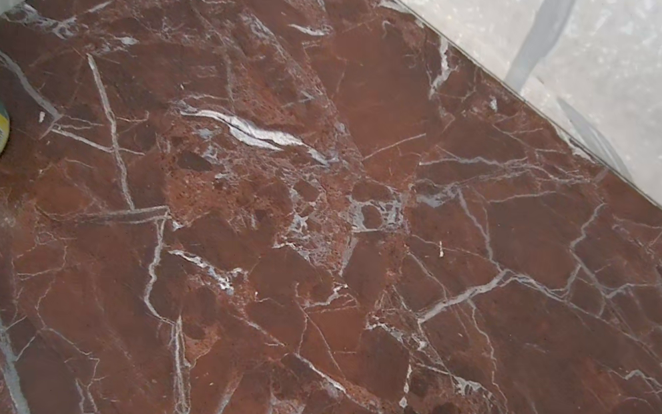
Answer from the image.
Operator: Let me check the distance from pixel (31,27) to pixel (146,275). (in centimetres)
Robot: Best guess: 23.2 centimetres.
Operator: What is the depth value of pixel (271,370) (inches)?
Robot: Close to 12.1 inches.
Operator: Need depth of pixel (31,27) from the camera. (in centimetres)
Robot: Looks like 42.6 centimetres.
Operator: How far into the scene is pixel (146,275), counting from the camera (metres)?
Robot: Its depth is about 0.336 metres.
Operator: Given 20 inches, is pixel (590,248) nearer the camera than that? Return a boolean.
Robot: True
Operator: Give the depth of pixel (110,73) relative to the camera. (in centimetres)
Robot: The camera is 40.8 centimetres from pixel (110,73).
